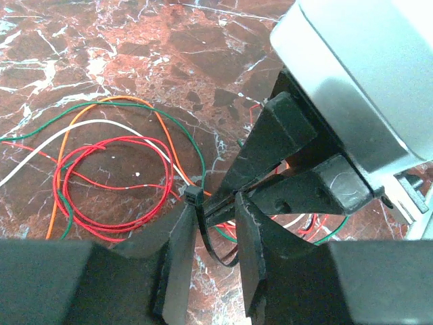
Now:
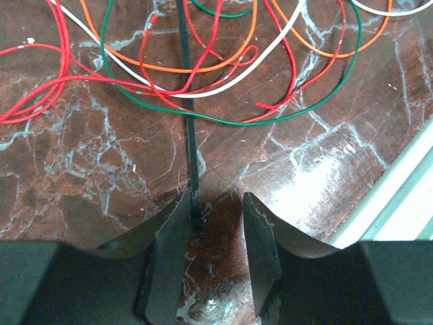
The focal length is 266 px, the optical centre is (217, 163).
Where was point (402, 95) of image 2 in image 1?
[384, 218]
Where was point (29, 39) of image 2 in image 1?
[136, 173]
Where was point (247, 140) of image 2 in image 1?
hidden
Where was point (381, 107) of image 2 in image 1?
[372, 226]
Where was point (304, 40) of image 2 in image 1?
hidden
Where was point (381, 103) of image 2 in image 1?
[372, 223]
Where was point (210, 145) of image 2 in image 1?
hidden
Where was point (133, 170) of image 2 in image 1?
[206, 272]
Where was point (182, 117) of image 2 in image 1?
hidden
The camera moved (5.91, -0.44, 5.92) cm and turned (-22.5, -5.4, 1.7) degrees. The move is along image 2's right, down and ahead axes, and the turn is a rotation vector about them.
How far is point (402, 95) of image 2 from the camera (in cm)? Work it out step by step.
Same point in image 1: (384, 218)
Lens distortion: small
Corrected for the turn = (384, 218) rotated by (22.5, 5.4, -1.7) degrees = (422, 106)
Parallax in x = 422 - 402 = 20 px
Pixels from centre = 422 - 217 = 205 px
Depth = (focal length * move right - pixels from centre * move ahead) / parallax = (266 * 5.91 - 205 * 5.92) / 20 = (1572.06 - 1213.6) / 20 = 358.46 / 20 = 17.9 cm
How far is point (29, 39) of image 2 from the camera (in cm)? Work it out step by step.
Same point in image 1: (136, 173)
Lens distortion: small
Corrected for the turn = (136, 173) rotated by (22.5, 5.4, -1.7) degrees = (158, 68)
Parallax in x = 158 - 29 = 129 px
Pixels from centre = 158 - 217 = -59 px
Depth = (focal length * move right - pixels from centre * move ahead) / parallax = (266 * 5.91 - (-59) * 5.92) / 129 = (1572.06 - (-349.28)) / 129 = 1921.34 / 129 = 14.9 cm
